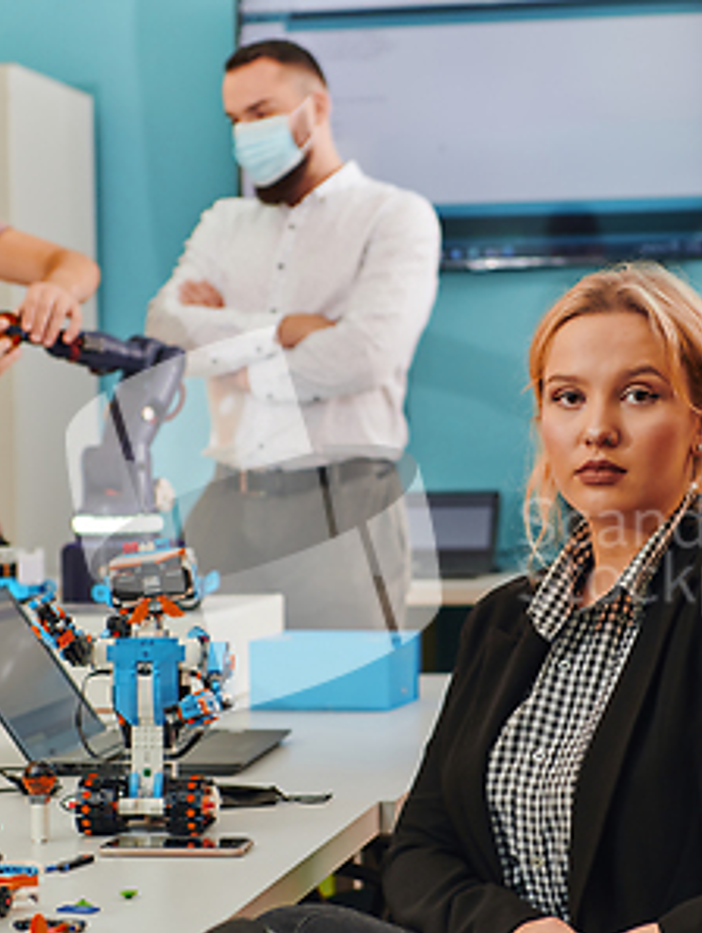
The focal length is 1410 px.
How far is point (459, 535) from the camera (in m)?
3.45
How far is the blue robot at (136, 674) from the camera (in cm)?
139.9
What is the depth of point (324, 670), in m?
2.18
